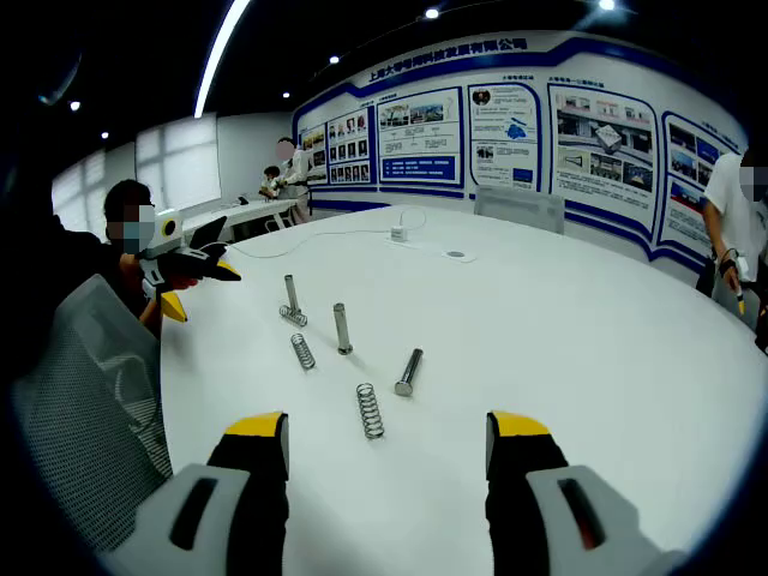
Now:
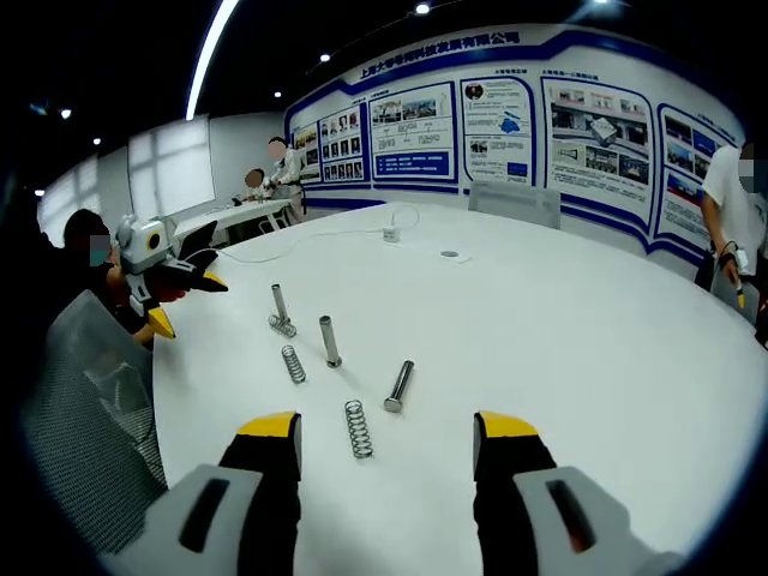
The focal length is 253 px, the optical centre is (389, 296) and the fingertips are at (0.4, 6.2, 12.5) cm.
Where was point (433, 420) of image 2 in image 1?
[442, 405]
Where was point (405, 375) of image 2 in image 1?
[414, 362]
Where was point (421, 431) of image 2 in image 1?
[431, 415]
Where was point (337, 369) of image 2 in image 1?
[348, 355]
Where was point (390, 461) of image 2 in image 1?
[400, 443]
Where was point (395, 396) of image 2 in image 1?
[405, 381]
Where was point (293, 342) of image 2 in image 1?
[303, 331]
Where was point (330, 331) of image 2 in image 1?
[343, 318]
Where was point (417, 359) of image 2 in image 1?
[425, 348]
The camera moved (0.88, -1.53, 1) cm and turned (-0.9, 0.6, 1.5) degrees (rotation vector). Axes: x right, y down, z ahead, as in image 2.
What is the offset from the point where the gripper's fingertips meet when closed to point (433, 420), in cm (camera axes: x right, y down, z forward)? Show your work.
In image 1: (442, 405)
Lens distortion: too large to triangulate
Depth ≈ 19.5 cm
Right of the camera ≈ 3.8 cm
Down from the camera ≈ 10.6 cm
Offset = (right, down, depth) - fingertips = (3.8, 10.6, 19.5) - (0.4, 6.2, 12.5) = (3.4, 4.4, 7.0) cm
Is that point where the fingertips would close? no
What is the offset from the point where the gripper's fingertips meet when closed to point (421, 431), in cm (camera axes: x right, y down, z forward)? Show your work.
In image 1: (431, 415)
Lens distortion: too large to triangulate
Depth ≈ 18.7 cm
Right of the camera ≈ 2.7 cm
Down from the camera ≈ 11.2 cm
Offset = (right, down, depth) - fingertips = (2.7, 11.2, 18.7) - (0.4, 6.2, 12.5) = (2.3, 5.0, 6.2) cm
Is that point where the fingertips would close? no
